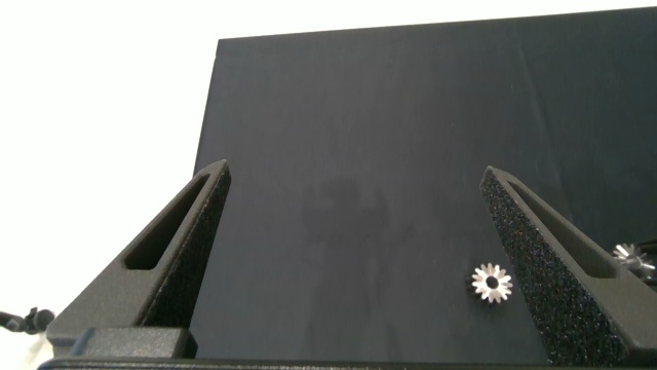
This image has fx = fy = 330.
> what is distance of pixel (579, 234) to the camera
Give it in inches. Leave out the unit.
3.5
> what is distance of pixel (441, 178) to the camera
Give it in inches. Leave out the unit.
21.1
> what is distance of pixel (449, 307) to the camera
Give it in inches. Leave out the unit.
17.7
> what is distance of pixel (363, 325) to the camera
Give it in inches. Leave out the unit.
17.7
> what is distance of pixel (539, 224) to the camera
Give it in inches. Leave out the unit.
3.7
> what is distance of pixel (464, 131) to the camera
Give it in inches. Leave out the unit.
22.5
> Would pixel (234, 105) be more than 38 in from the camera in this shot?
No
